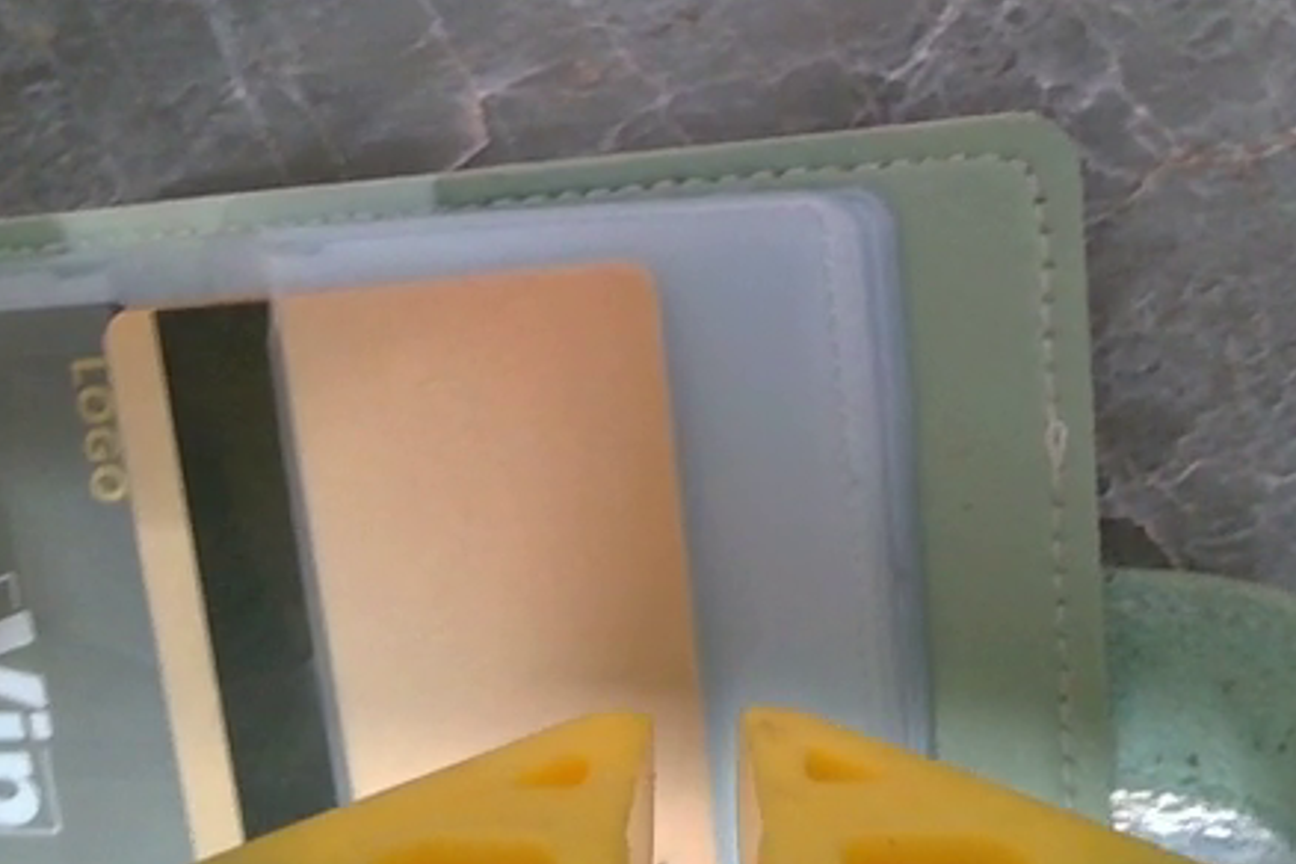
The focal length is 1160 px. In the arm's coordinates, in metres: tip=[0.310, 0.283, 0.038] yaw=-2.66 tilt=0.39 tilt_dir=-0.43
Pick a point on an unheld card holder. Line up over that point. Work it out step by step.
Unheld card holder: at (992, 365)
Where the gripper would land: (729, 691)
Offset right in the picture ≈ 0.022 m
Offset up in the picture ≈ 0.030 m
Picture right, in the arm's axes = (cos(yaw), sin(yaw)) = (cos(-2.66), sin(-2.66)) = (-0.886, -0.463)
Picture up, in the arm's axes = (-sin(yaw), cos(yaw)) = (0.463, -0.886)
Move = offset right · picture right + offset up · picture up = 0.022 · (-0.886, -0.463) + 0.030 · (0.463, -0.886) = (-0.006, -0.037) m
Goal = tip + move = (0.310, 0.283) + (-0.006, -0.037) = (0.304, 0.246) m
Length of the move = √((-0.006)² + (-0.037)²) = 0.037 m
Lined up before moving (within 0.02 m)? 0.037 ≥ 0.02, so no
